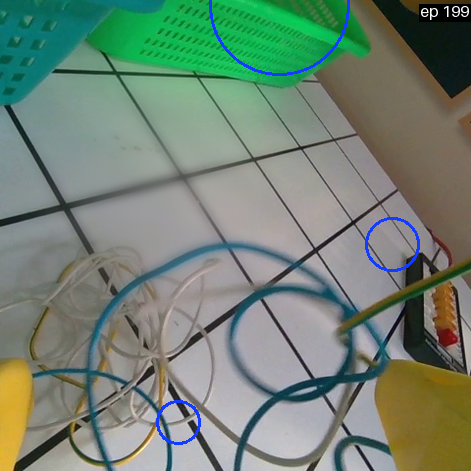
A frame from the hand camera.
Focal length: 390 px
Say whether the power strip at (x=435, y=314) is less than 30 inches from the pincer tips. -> yes
